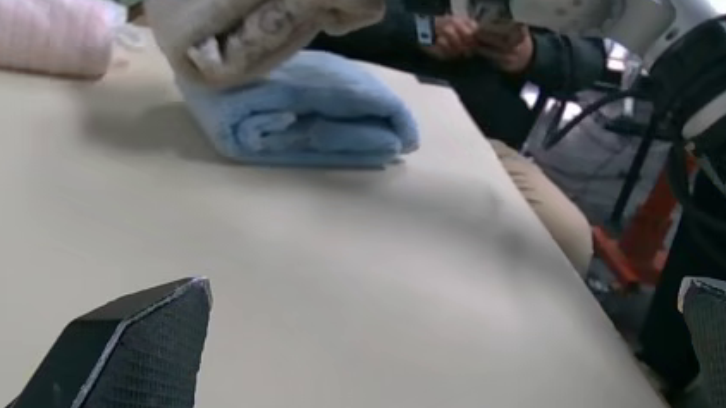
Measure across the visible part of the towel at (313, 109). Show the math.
Actual span ≈ 14.9 cm
Edge pixels: (190, 109), (406, 109)
Span in the image = 406 - 190 = 216 px
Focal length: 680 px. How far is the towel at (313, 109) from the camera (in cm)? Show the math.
Depth = focal length × actual span / span in the image = 680 × 14.9 / 216 = 46.9 cm
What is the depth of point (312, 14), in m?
0.401
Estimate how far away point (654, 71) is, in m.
0.381
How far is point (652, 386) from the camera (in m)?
0.313
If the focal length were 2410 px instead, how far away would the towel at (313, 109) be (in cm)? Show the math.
Depth = focal length × actual span / span in the image = 2410 × 14.9 / 216 = 166.2 cm
